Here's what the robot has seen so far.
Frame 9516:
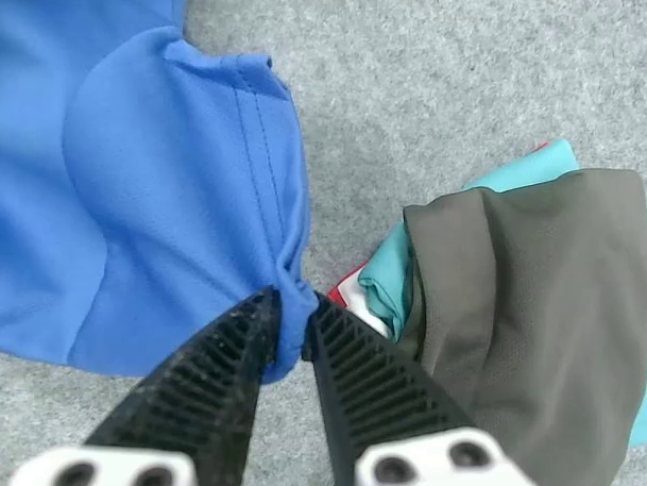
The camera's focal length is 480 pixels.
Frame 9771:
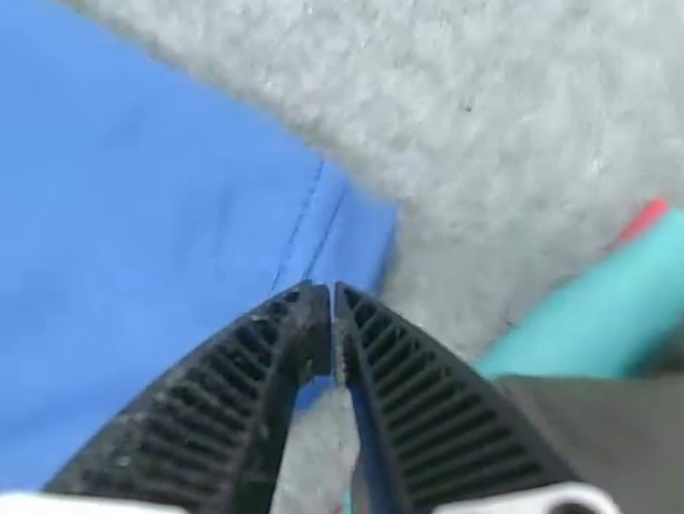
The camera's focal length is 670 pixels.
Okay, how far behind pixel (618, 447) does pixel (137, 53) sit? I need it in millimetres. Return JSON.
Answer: {"estimate_mm": 28}
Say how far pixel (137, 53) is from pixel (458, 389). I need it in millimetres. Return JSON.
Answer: {"estimate_mm": 111}
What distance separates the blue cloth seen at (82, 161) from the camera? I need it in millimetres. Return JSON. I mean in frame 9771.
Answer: {"estimate_mm": 162}
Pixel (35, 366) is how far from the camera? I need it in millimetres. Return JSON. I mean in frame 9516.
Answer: {"estimate_mm": 227}
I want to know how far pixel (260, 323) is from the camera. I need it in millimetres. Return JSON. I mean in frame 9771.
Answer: {"estimate_mm": 120}
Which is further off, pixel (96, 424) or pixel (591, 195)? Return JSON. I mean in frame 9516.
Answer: {"estimate": "pixel (96, 424)"}
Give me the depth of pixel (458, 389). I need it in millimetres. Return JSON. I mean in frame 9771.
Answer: {"estimate_mm": 103}
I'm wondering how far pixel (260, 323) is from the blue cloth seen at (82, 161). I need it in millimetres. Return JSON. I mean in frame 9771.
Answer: {"estimate_mm": 72}
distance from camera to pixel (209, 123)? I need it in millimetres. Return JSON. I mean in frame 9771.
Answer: {"estimate_mm": 162}
